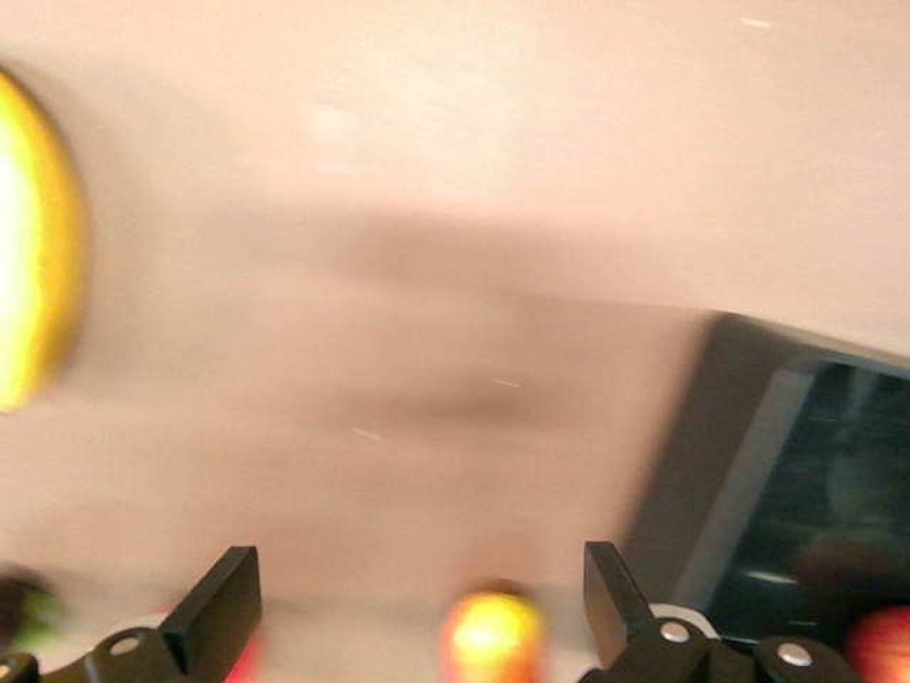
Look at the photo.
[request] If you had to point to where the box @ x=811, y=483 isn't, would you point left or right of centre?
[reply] left
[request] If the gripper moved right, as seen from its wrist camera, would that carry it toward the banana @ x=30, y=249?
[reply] no
